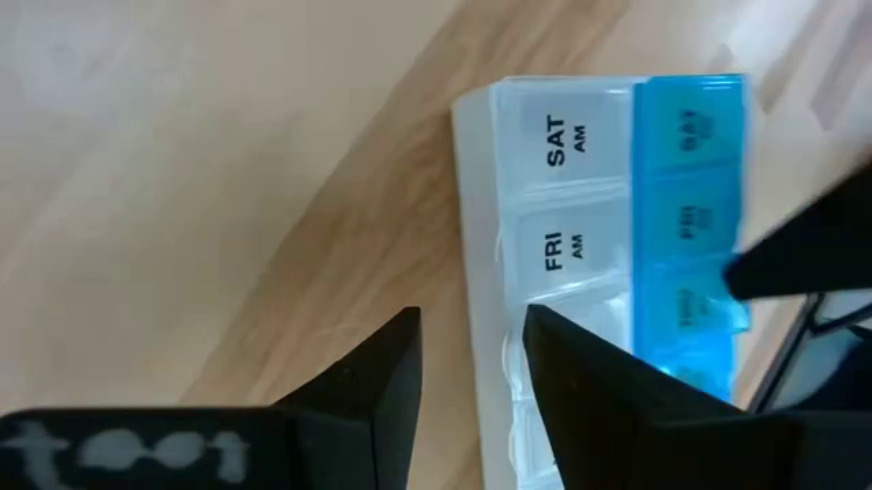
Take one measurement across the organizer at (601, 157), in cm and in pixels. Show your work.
Actual span ≈ 7.4 cm
Opposite edges: (467, 284), (720, 280)
Apparent span = √((720 - 467)² + (284 - 280)²) = 253 px
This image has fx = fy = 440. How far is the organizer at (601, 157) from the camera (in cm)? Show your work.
Distance from the camera = focal length × actual span / apparent span = 440 × 7.4 / 253 = 12.9 cm
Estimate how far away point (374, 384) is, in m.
0.066
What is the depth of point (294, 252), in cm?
11.1
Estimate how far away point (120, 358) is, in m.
0.100
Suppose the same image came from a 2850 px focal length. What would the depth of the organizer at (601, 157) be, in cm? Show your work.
Distance from the camera = focal length × actual span / apparent span = 2850 × 7.4 / 253 = 83.4 cm
